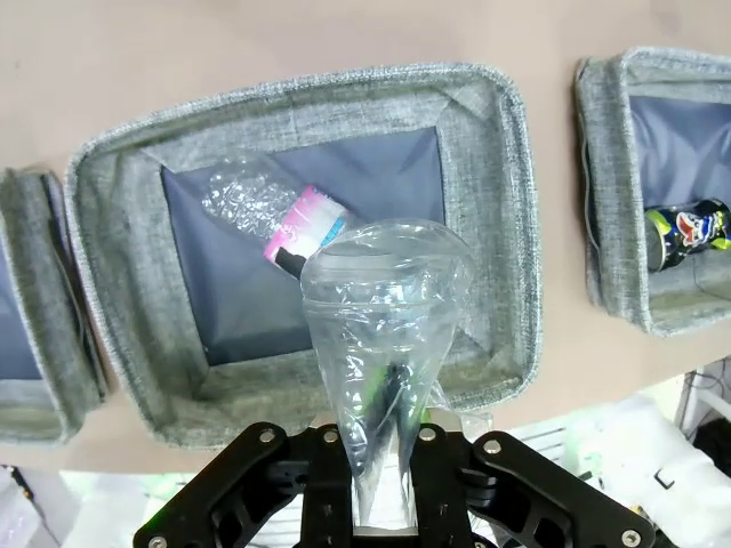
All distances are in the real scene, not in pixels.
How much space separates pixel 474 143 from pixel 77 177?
26.4cm

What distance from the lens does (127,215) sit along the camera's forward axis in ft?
0.892

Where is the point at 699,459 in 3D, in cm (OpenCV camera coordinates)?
(43.4, 23.6, 38.0)

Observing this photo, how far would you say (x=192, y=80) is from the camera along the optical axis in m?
0.269

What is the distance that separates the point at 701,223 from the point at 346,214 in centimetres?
30.7

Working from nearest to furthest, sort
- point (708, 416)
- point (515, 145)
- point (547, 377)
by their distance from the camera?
point (515, 145), point (547, 377), point (708, 416)

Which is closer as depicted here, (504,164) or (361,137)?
(504,164)

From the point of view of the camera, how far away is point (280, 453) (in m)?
0.101

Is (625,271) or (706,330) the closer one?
(625,271)

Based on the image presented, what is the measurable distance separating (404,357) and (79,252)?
22.0cm

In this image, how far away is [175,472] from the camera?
0.357m

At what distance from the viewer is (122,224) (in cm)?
27.0

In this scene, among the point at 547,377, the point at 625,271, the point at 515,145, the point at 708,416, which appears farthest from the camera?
the point at 708,416

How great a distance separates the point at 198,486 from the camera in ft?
0.295

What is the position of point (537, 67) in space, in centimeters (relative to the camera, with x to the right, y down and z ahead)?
(13.4, -16.9, 28.2)

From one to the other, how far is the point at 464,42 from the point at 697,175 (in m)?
0.265

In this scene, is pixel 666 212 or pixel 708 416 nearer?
pixel 666 212

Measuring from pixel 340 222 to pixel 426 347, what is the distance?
17.4cm

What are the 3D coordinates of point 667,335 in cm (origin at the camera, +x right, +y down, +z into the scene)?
(22.6, 4.2, 25.5)

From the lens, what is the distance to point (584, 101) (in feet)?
0.889

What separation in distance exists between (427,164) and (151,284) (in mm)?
229

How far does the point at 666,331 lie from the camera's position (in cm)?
25.4

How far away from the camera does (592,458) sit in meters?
0.526
